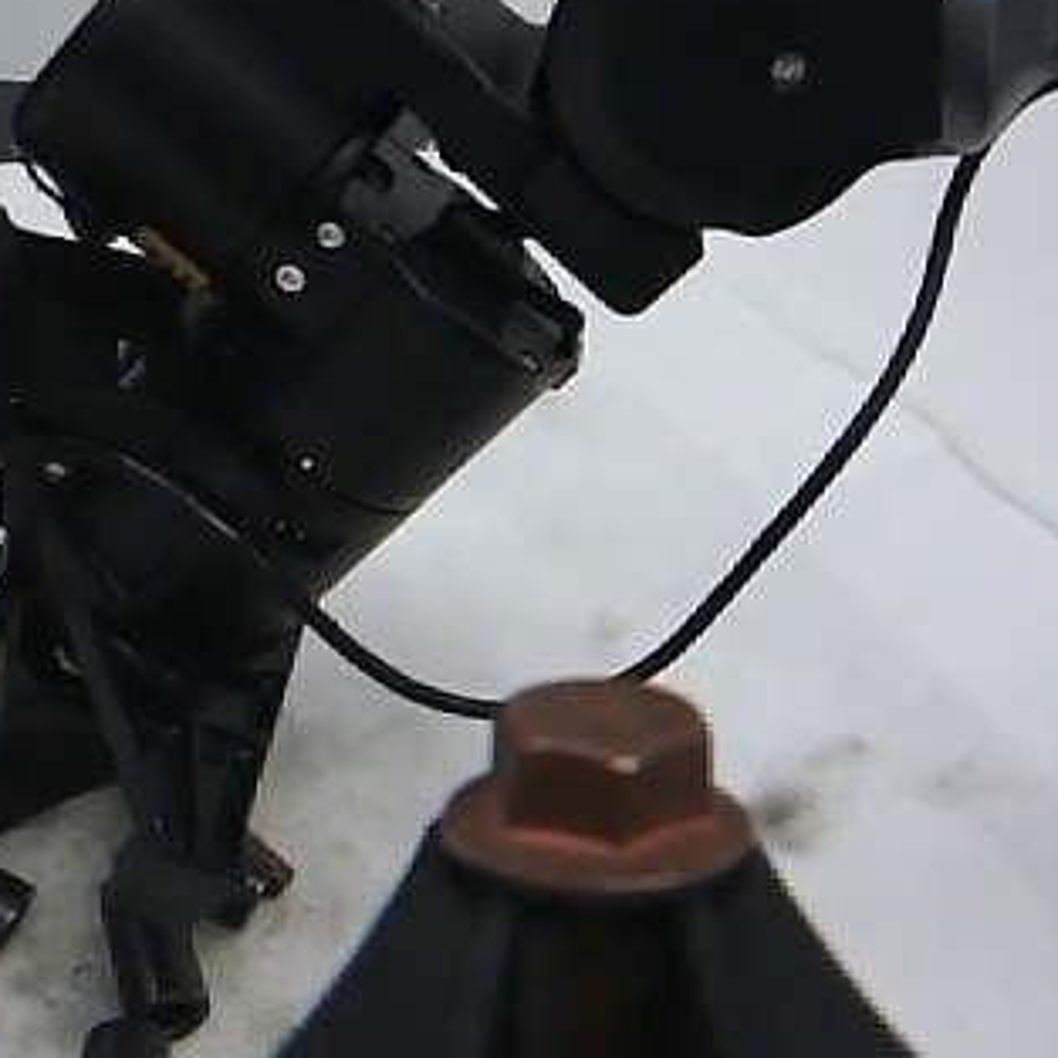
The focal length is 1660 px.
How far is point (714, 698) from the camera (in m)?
0.575
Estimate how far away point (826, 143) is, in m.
0.296
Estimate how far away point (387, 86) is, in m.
0.292
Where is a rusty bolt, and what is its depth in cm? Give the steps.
Location: (596, 779)
Opposite edges: (477, 782), (726, 797)
Apparent span = √((726 - 477)² + (797 - 782)²) = 249 px
Actual span ≈ 1.7 cm
Depth = focal length × actual span / apparent span = 1660 × 1.7 / 249 = 11.3 cm
